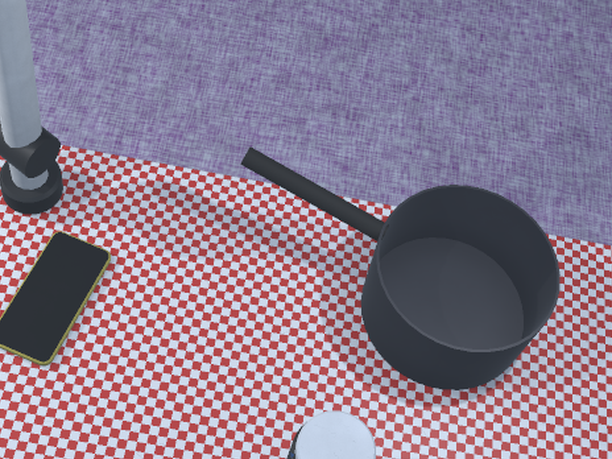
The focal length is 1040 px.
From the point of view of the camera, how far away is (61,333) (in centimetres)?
113.1

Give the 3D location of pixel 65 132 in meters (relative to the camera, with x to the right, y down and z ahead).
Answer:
(-0.493, -0.199, 2.135)

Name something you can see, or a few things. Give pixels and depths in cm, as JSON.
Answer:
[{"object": "phone", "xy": [50, 298], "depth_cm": 114.8}, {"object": "pot", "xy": [445, 277], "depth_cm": 122.7}]

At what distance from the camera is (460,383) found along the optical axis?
114.3 centimetres

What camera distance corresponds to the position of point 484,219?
3.942ft

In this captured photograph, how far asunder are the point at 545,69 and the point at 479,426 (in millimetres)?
1409

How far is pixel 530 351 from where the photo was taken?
1198 mm

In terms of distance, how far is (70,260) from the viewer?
46.21 inches

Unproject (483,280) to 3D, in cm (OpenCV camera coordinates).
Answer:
(20.9, 6.0, 123.1)

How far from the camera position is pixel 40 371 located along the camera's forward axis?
1.11m

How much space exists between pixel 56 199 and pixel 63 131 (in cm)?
96.9

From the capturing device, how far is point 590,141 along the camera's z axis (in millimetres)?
2290

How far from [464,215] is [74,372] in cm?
47.0

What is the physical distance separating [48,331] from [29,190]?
0.17 meters

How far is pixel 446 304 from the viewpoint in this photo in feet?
3.97
